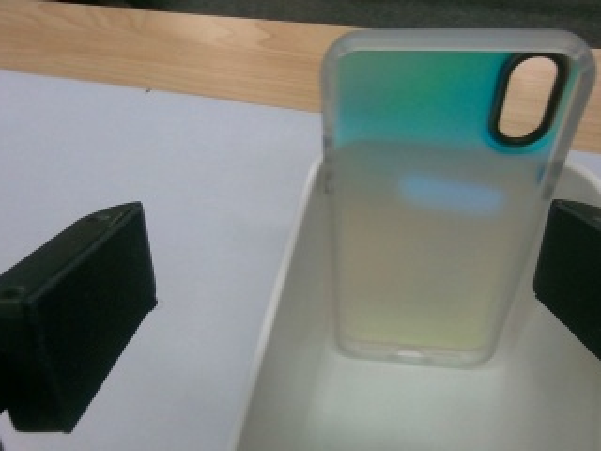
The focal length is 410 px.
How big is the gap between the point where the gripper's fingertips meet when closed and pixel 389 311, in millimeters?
80

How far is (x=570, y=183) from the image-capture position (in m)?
0.132

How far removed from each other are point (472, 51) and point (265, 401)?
12.4cm

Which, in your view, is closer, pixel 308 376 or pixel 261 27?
pixel 308 376

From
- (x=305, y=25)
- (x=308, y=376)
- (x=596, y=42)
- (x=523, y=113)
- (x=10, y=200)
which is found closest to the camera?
(x=308, y=376)

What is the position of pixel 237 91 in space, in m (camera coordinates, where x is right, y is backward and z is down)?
(-0.049, -0.324, -0.106)

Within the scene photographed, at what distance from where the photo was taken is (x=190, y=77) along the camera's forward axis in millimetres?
339

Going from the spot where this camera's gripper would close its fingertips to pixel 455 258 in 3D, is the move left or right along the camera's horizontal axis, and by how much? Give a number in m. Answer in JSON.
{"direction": "right", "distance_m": 0.048}

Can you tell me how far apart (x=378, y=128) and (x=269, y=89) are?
0.208 metres

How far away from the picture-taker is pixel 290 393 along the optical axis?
16.1cm

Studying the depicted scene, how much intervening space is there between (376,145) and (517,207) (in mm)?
55

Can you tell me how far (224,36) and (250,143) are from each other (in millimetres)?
136

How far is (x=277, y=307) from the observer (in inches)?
5.13

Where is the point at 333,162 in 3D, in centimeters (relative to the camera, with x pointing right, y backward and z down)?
(1.2, -14.2, -2.2)

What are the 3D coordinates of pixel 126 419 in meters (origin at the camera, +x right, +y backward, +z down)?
(-0.091, -0.217, 0.102)

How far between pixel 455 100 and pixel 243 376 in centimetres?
16.8

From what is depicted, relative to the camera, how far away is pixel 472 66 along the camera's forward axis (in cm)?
11.4

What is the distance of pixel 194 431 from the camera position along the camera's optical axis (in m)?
0.208

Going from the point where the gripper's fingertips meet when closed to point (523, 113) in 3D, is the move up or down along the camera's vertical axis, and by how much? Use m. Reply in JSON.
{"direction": "up", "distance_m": 0.082}

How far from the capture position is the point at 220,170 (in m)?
0.270

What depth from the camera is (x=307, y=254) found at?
149 mm

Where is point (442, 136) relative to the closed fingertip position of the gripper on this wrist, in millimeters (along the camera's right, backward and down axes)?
(33, -17, -35)

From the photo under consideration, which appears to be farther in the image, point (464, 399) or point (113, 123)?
point (113, 123)

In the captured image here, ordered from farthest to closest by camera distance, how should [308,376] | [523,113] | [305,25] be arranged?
[305,25] > [523,113] > [308,376]

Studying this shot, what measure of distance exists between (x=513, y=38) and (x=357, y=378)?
158 mm

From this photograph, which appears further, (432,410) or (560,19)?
(560,19)

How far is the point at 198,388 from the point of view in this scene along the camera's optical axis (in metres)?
0.216
